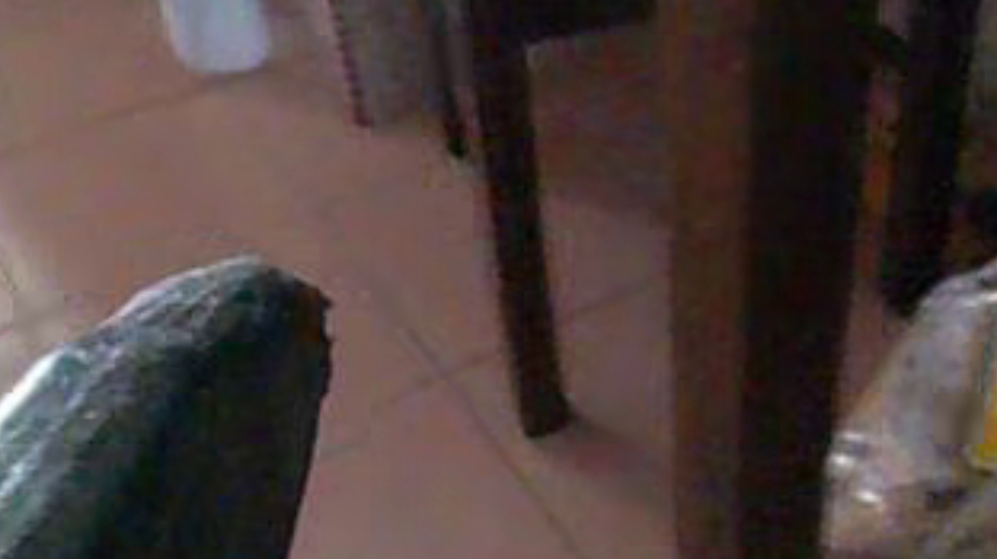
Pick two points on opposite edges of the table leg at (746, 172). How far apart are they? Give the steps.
Physical span ~ 7.7 cm
Opposite edges: (675, 172), (857, 172)
Apparent span = 857 - 675 = 182 px
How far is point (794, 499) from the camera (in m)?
0.673
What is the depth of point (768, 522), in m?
0.675
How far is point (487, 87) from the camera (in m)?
0.829
